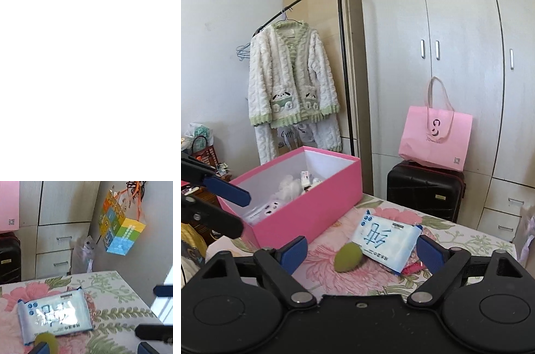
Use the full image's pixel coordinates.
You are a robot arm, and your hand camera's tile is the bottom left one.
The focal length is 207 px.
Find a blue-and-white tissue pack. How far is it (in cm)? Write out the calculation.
Pixel: (55, 316)
Opposite edges: (20, 324), (88, 308)
Apparent size = sqrt((88 - 20)^2 + (324 - 308)^2) = 70 px
Physical size: about 12.6 cm
Depth = focal length * physical size / apparent size = 207 * 12.6 / 70 = 37.3 cm
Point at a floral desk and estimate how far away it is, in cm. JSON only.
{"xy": [112, 345], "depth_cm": 39.4}
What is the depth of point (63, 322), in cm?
35.7
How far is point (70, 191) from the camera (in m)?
1.01
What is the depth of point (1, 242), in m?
0.82
